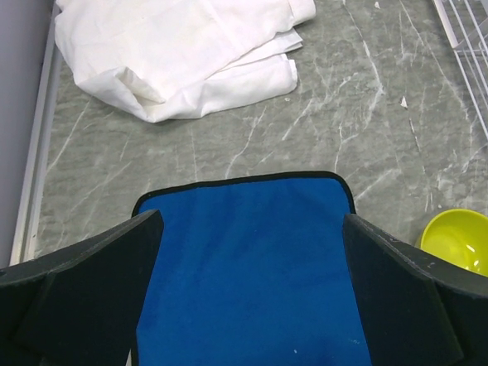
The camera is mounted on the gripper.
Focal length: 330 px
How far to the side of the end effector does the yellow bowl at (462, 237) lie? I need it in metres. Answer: I'd say 0.255 m to the right.
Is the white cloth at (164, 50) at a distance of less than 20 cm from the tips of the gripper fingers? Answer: No.
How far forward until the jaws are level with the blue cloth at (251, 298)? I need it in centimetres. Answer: 5.2 cm in the pointing direction.
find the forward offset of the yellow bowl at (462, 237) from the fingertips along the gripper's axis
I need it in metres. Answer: About 0.125 m, forward only.
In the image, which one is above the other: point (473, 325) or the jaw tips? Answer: The jaw tips appear above point (473, 325) in the image.
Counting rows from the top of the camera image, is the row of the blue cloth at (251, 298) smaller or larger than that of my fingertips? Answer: The row number is larger for the blue cloth at (251, 298).
